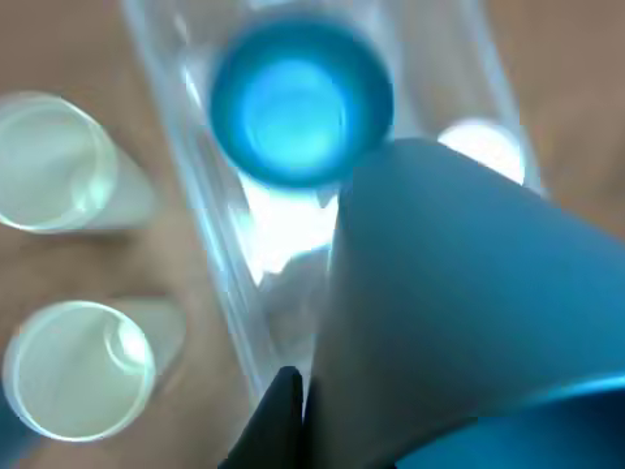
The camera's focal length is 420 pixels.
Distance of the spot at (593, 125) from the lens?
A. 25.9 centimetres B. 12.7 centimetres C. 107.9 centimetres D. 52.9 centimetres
D.
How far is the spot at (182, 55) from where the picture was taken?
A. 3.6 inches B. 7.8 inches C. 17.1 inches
C.
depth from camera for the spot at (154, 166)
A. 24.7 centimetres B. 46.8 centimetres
B.
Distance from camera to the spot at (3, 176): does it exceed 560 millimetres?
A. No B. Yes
A.
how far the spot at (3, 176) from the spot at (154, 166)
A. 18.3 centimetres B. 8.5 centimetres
A.
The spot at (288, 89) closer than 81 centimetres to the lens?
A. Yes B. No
A.
